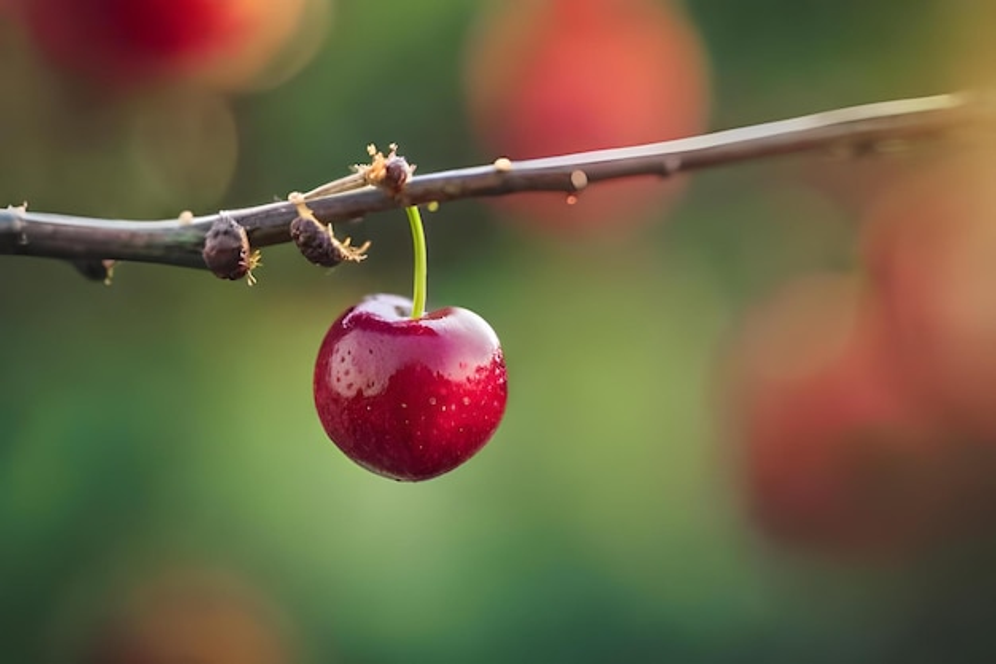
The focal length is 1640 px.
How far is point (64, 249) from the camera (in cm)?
19.0
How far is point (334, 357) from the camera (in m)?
0.22
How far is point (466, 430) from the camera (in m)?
0.22
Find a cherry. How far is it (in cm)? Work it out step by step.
Pixel: (409, 382)
Opposite edges: (409, 210), (416, 478)
Span in the image = sqrt((416 - 409)^2 + (478 - 210)^2) = 268 px
True span: about 3.6 cm
Depth = focal length * true span / span in the image = 1640 * 3.6 / 268 = 22.0 cm
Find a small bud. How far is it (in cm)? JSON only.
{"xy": [323, 244], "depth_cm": 18.4}
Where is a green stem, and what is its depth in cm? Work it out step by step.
Pixel: (419, 261)
Opposite edges: (416, 206), (420, 317)
Span in the image = sqrt((420 - 416)^2 + (317 - 206)^2) = 111 px
True span: about 1.5 cm
Depth = focal length * true span / span in the image = 1640 * 1.5 / 111 = 22.2 cm
